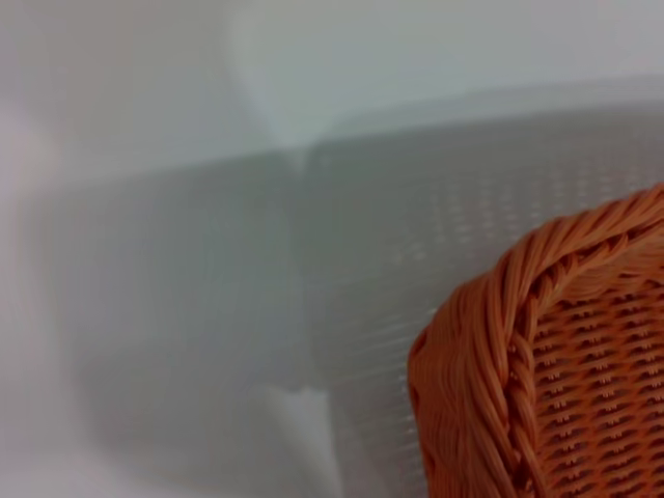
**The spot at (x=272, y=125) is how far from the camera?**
26.2 cm

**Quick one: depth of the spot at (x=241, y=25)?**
26.1 cm

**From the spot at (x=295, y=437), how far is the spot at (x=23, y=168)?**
14.6 cm

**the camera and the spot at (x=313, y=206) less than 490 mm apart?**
yep

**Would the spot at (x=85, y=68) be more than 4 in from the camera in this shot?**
yep

